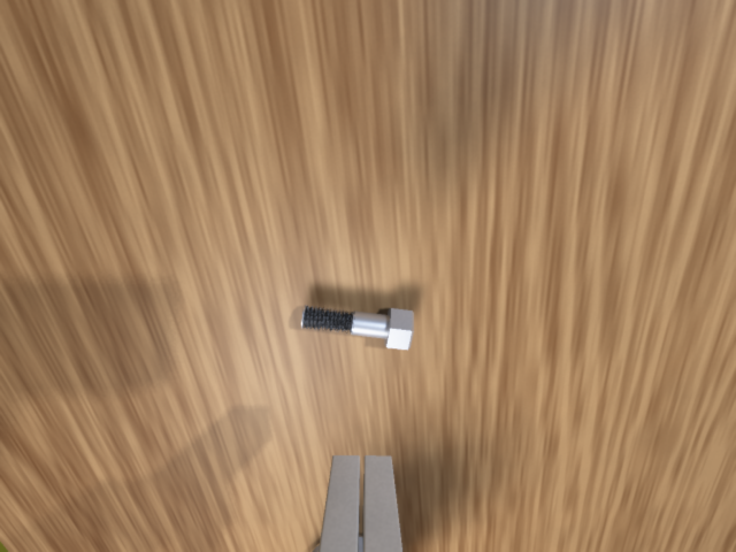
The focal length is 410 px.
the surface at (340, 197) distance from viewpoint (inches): 6.0
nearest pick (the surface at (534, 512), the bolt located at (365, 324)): bolt located at (365, 324)
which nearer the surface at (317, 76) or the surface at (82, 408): surface at (317, 76)
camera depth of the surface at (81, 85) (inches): 5.4
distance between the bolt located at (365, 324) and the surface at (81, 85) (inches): 5.0
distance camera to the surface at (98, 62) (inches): 5.3
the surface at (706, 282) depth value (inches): 6.5
